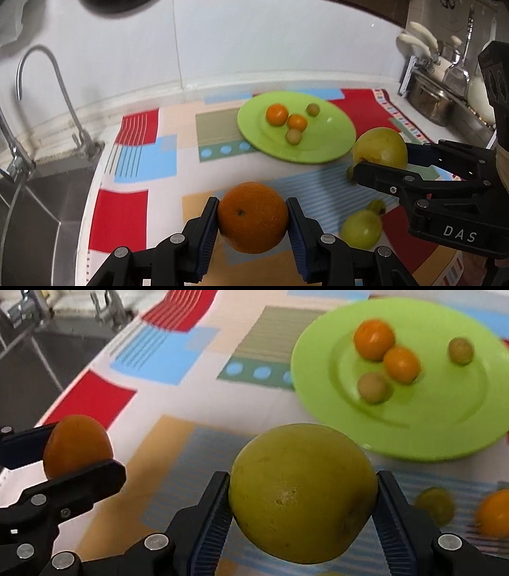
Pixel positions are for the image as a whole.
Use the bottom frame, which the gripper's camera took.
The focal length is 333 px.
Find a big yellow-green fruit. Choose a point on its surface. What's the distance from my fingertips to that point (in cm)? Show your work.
Where the fingertips would meet: pixel (305, 479), depth ≈ 12.9 cm
Big yellow-green fruit: pixel (302, 491), depth ≈ 9.2 cm
Ahead = object depth − fingertip depth = 9.2 − 12.9 = -3.7 cm
Right of the fingertips ≈ -0.1 cm
Down from the fingertips ≈ -0.7 cm
Total distance = √(ahead² + right² + down²) = √((-3.7)² + (-0.1)² + (-0.7)²) = 3.8 cm
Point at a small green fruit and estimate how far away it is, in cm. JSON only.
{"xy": [438, 503], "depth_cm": 18.8}
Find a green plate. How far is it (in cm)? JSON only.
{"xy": [458, 417], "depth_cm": 25.5}
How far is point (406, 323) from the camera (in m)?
0.348
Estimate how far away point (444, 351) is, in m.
0.316
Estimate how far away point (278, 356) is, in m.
0.340
